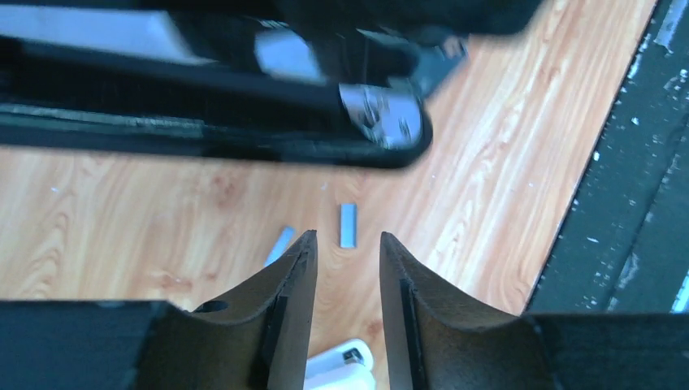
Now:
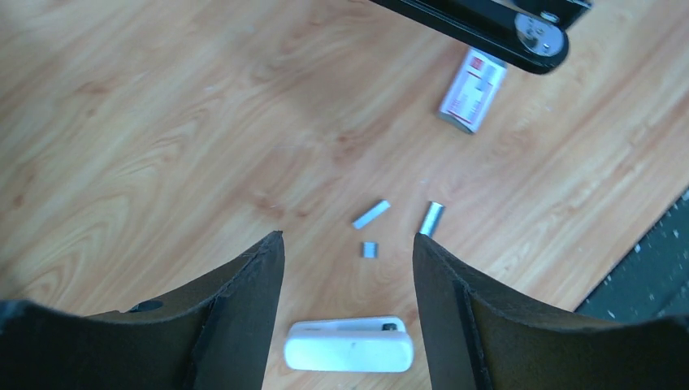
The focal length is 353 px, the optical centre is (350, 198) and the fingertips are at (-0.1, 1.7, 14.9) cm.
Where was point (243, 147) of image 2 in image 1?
[119, 233]
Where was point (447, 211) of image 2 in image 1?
[363, 207]
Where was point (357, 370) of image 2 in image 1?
out of view
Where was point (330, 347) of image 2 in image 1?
out of view
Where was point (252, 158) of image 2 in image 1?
[134, 240]
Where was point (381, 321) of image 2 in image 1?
[340, 350]
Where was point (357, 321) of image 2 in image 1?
[317, 358]
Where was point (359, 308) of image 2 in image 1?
[315, 344]
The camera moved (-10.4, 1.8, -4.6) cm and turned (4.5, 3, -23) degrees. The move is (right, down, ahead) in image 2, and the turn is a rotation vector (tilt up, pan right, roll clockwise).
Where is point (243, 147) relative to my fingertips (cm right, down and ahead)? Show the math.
Match in image 1: (119, 233)
Lens distortion: small
Without the rotation = (119, 233) rotated by (-4.5, -3, 23) degrees = (91, 161)
Parallax in x = 91 - 243 = -152 px
Pixels from centre = 91 - 350 = -259 px
Depth = (focal length · move right - pixels from centre · move ahead) / parallax = (353 · (-10.4) - (-259) · (-4.6)) / (-152) = (-3671.2 - 1191.4) / (-152) = -4862.6 / (-152) = 32.0 cm
Right of the camera = (x - centre x) · depth / focal length = (243 - 350) · 32.0 / 353 = -9.7 cm
Down from the camera = (y - centre y) · depth / focal length = (147 - 198) · 32.0 / 353 = -4.6 cm
From the fingertips = (right, down, depth) - fingertips = (-9.7, -4.6, 32.0) - (-0.1, 1.7, 14.9) = (-9.6, -6.3, 17.1) cm
Would closing now pinch that exact spot? no
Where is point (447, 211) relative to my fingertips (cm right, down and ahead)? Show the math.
Match in image 1: (363, 207)
Lens distortion: small
Without the rotation = (363, 207) rotated by (-4.5, -3, 23) degrees = (335, 235)
Parallax in x = 335 - 447 = -112 px
Pixels from centre = 335 - 350 = -15 px
Depth = (focal length · move right - pixels from centre · move ahead) / parallax = (353 · (-10.4) - (-15) · (-4.6)) / (-112) = (-3671.2 - 69) / (-112) = -3740.2 / (-112) = 33.4 cm
Right of the camera = (x - centre x) · depth / focal length = (447 - 350) · 33.4 / 353 = 9.2 cm
Down from the camera = (y - centre y) · depth / focal length = (211 - 198) · 33.4 / 353 = 1.2 cm
From the fingertips = (right, down, depth) - fingertips = (9.2, 1.2, 33.4) - (-0.1, 1.7, 14.9) = (9.3, -0.5, 18.5) cm
Would closing now pinch that exact spot? no
